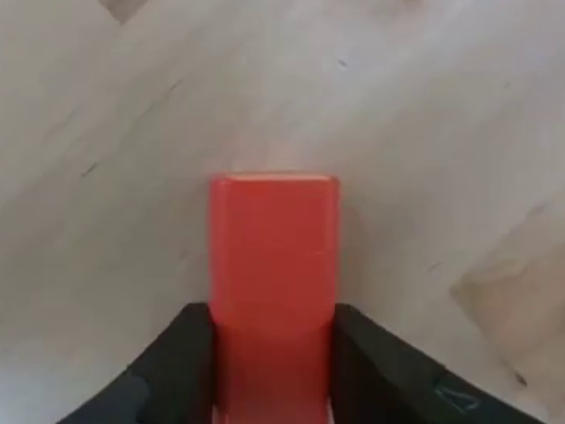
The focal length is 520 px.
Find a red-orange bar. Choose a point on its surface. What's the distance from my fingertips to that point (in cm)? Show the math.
Where the fingertips would meet: pixel (273, 325), depth ≈ 11.0 cm
Red-orange bar: pixel (272, 208), depth ≈ 8.6 cm
Ahead = object depth − fingertip depth = 8.6 − 11.0 = -2.4 cm
Right of the fingertips ≈ -0.2 cm
Down from the fingertips ≈ -2.3 cm
Straight-line distance = √(ahead² + right² + down²) = √((-2.4)² + (-0.2)² + (-2.3)²) = 3.3 cm
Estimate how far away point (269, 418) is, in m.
0.091
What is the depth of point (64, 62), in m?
0.089
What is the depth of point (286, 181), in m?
0.085
